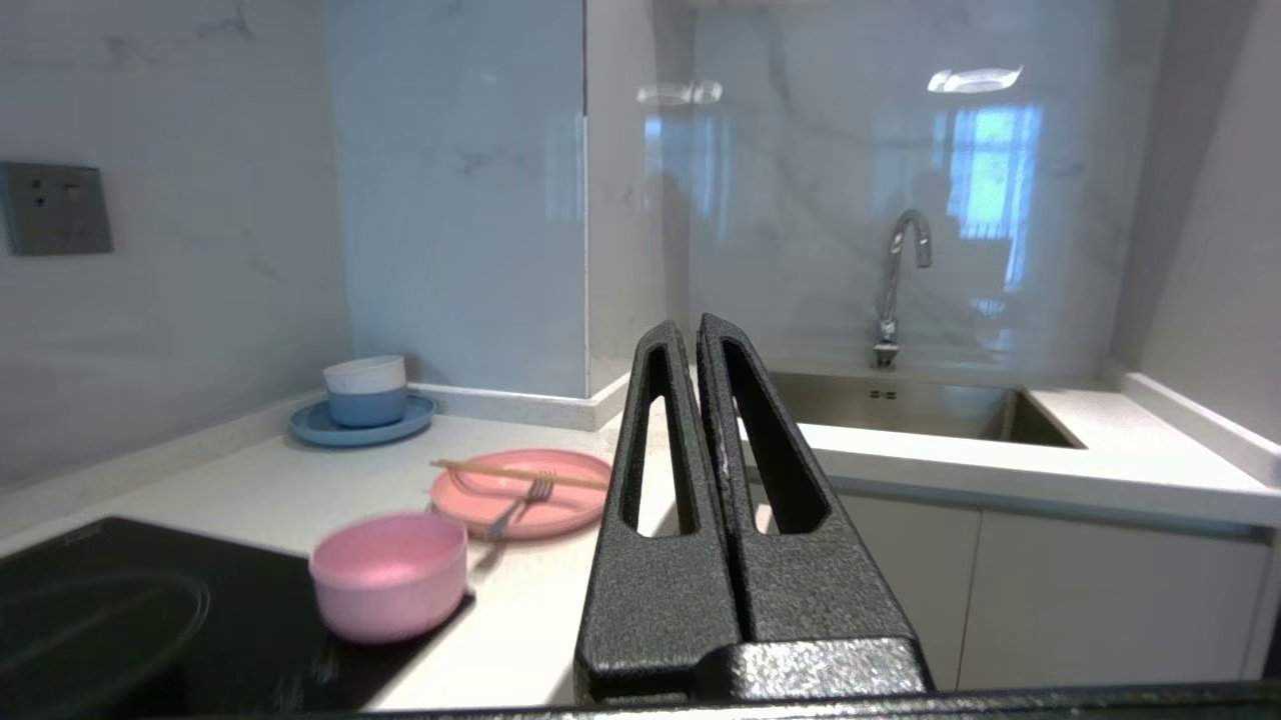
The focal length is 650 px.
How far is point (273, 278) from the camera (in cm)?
93.4
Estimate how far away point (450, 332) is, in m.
1.031
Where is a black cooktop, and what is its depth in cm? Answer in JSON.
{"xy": [162, 618], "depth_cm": 50.7}
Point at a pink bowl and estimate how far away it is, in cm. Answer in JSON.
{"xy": [384, 591], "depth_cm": 45.7}
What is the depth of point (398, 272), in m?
1.034
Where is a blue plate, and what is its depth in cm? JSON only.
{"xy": [313, 426], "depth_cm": 93.2}
